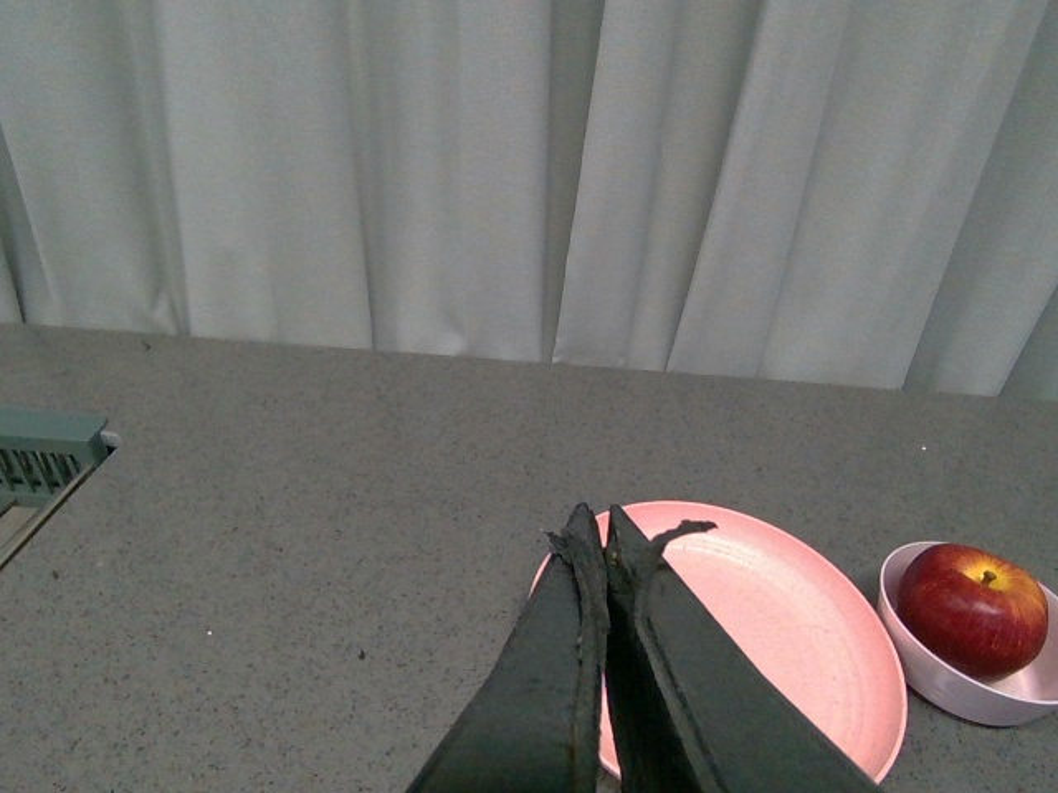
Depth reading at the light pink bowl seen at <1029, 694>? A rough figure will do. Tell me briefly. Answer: Depth: 39 centimeters.
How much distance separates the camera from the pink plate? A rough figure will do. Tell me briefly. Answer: 44 centimeters.
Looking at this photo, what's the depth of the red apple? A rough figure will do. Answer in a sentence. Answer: That's 38 centimeters.
